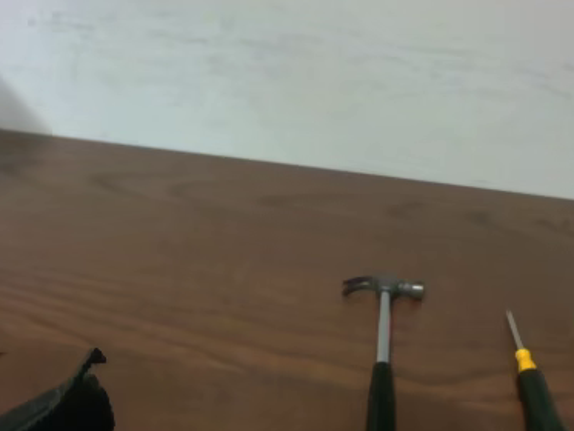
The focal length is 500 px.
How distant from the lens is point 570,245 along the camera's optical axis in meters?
0.479

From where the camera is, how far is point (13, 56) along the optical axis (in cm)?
64.7

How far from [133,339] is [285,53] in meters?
0.354

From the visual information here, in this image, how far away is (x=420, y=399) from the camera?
1.008 feet

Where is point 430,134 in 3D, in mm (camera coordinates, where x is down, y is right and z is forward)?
(-94, 167, 569)

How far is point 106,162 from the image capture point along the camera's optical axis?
622 millimetres

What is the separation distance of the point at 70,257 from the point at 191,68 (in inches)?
10.61

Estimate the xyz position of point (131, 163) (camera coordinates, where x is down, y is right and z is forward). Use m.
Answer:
(-0.061, -0.182, 0.620)

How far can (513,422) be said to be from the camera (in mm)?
291

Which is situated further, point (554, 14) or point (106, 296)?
point (554, 14)

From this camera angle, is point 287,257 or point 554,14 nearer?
point 287,257

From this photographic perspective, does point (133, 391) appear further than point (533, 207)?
No

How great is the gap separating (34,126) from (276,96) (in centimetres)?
33.0

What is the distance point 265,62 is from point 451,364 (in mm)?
392

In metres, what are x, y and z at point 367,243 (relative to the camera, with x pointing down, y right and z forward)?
(0.028, 0.078, 0.475)

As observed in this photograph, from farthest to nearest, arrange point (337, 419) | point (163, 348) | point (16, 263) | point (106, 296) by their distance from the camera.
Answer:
point (16, 263), point (106, 296), point (163, 348), point (337, 419)

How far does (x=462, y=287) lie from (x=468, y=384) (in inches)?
4.39

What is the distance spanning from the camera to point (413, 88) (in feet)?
1.801

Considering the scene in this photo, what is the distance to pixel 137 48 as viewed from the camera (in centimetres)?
60.4

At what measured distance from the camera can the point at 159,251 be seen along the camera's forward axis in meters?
0.454

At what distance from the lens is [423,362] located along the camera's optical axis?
0.336m

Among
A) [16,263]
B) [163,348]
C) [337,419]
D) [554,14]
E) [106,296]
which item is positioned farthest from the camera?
[554,14]

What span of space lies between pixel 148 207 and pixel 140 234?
54 millimetres
